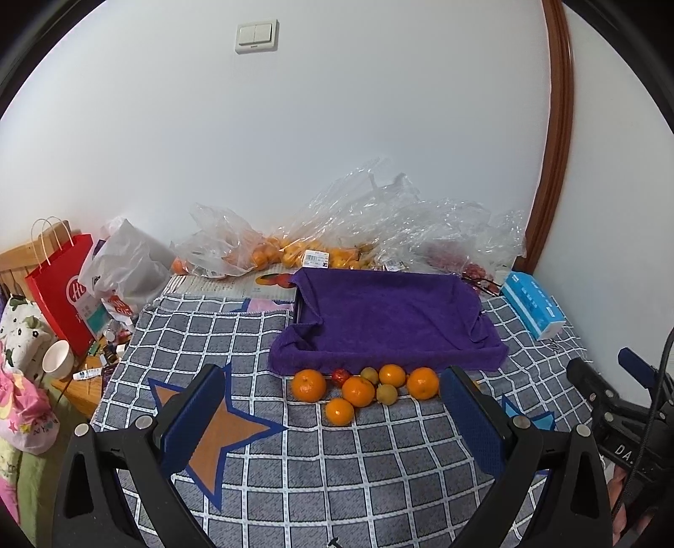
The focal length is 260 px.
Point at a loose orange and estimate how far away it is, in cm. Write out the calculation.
Position in the image: (358, 391)
Edges: (349, 403), (368, 380)
Size in the image = sqrt((368 - 349)^2 + (403 - 380)^2) = 30 px
Actual size ≈ 3.5 cm
Distance = focal length * actual size / size in the image = 260 * 3.5 / 30 = 30.3 cm
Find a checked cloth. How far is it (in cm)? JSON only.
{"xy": [337, 476], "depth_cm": 21.6}
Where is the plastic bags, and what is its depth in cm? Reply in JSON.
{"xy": [379, 224], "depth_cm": 52.0}
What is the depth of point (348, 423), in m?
0.279
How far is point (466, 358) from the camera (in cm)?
33.3
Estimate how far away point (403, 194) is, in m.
0.511
